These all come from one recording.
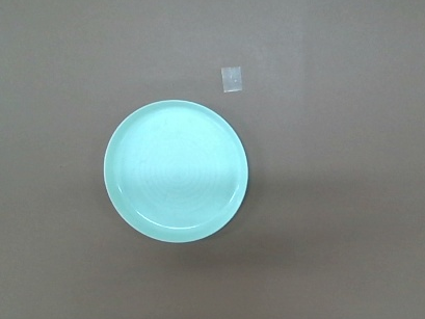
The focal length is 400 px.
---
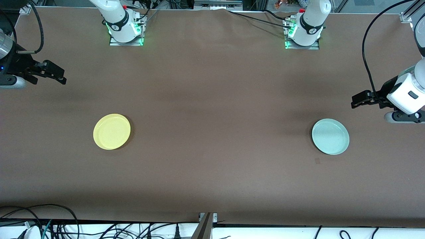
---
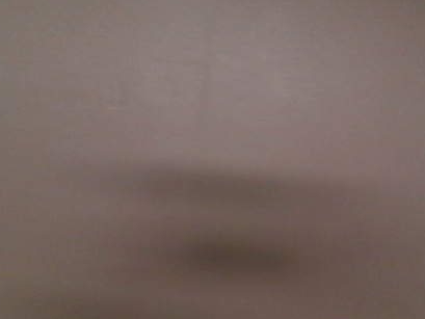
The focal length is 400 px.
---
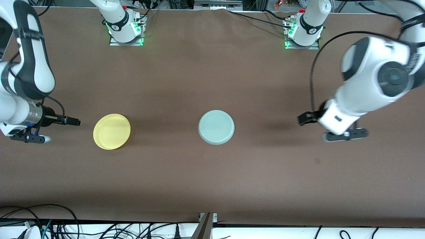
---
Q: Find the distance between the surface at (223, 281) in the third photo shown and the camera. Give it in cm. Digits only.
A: 46.8
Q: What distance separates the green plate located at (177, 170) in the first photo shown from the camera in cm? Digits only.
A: 53.3
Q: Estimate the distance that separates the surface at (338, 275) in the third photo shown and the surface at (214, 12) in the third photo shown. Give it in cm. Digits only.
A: 32.8
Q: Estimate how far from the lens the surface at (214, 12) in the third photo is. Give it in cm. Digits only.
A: 44.1
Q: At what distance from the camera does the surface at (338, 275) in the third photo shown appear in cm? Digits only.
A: 46.0
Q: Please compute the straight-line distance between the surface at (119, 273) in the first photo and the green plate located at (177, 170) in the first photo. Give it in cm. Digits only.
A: 16.6
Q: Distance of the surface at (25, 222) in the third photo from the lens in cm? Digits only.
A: 47.3
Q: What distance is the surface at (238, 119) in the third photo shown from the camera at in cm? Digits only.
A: 45.0
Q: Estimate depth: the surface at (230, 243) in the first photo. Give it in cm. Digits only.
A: 53.9
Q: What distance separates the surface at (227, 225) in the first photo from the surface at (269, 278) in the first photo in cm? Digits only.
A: 9.6
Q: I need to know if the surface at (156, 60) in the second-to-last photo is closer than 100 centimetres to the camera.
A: yep
